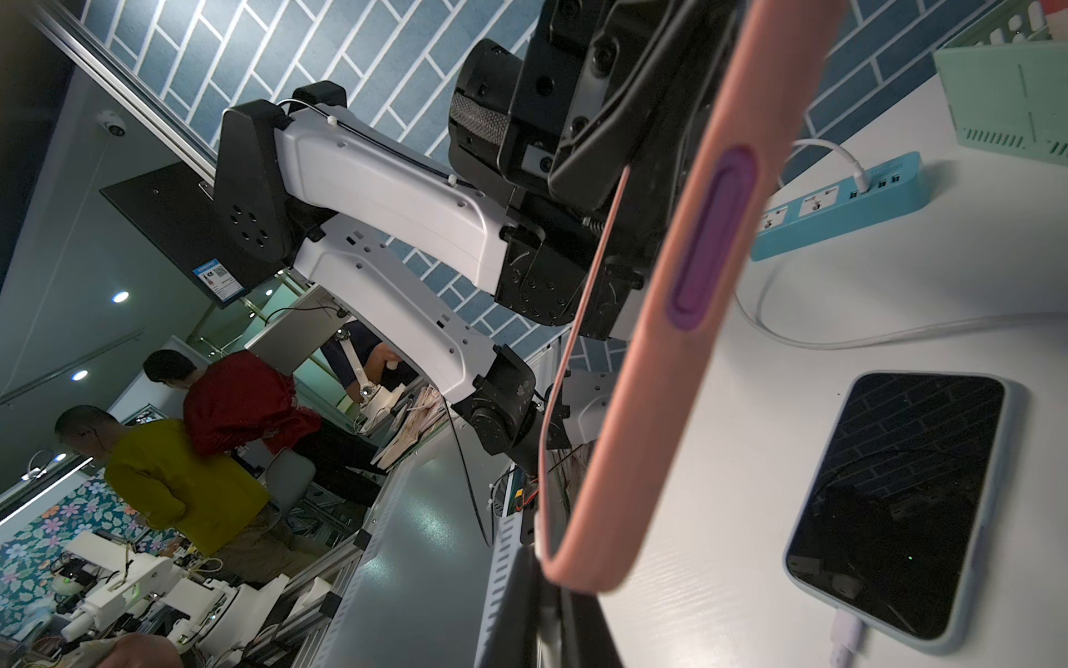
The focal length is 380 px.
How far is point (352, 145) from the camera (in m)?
0.29
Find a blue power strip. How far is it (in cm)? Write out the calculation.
Location: (836, 210)
Opposite edges: (827, 186), (845, 233)
Span in pixels = √((845 − 827)² + (233 − 186)²) = 50 px
Real span ≈ 5.2 cm
Depth = focal length × real span ÷ span in pixels = 380 × 5.2 ÷ 50 = 39.5 cm
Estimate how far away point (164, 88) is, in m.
0.57
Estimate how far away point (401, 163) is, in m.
0.29
